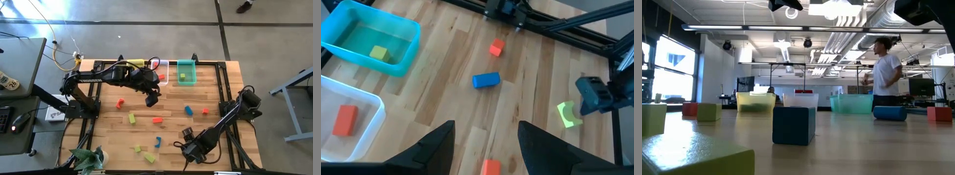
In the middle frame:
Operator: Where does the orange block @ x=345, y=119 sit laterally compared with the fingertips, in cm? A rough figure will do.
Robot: About 26 cm left, I think.
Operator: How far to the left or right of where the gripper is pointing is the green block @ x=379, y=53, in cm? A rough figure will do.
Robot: 22 cm left, more or less.
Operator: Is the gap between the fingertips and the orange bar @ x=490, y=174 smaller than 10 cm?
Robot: no
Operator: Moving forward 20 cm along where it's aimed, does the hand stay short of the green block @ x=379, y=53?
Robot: yes
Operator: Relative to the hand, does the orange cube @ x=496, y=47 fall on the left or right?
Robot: Right!
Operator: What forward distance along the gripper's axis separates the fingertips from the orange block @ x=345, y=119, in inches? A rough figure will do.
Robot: 8 in along the approach axis.
